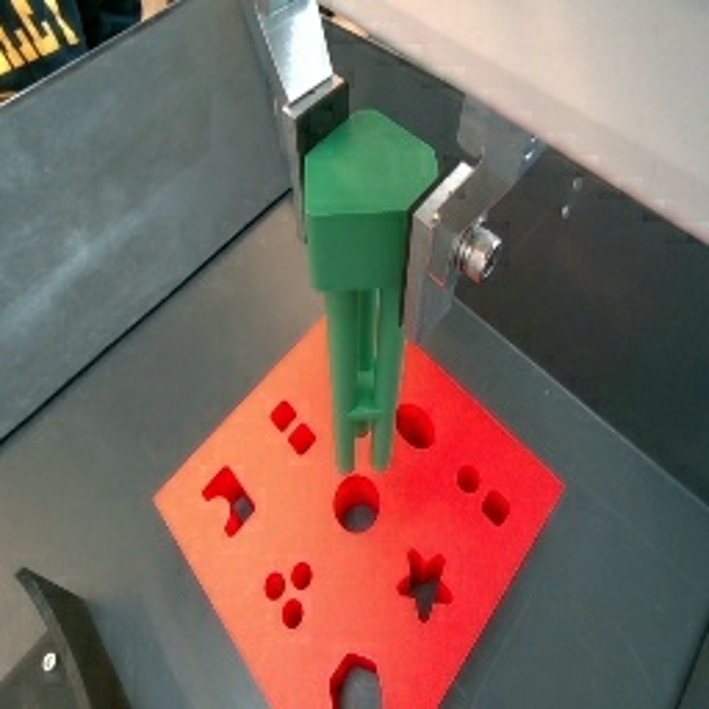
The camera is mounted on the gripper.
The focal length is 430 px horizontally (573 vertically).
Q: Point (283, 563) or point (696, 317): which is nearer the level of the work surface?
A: point (283, 563)
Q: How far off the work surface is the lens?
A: 36.9 centimetres
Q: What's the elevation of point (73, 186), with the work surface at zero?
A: 9.3 centimetres
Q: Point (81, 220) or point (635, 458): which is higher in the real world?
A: point (81, 220)
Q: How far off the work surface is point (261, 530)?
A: 4.9 centimetres
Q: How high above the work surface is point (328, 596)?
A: 4.9 centimetres
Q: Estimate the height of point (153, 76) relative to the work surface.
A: 12.0 centimetres
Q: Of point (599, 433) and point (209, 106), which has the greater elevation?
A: point (209, 106)
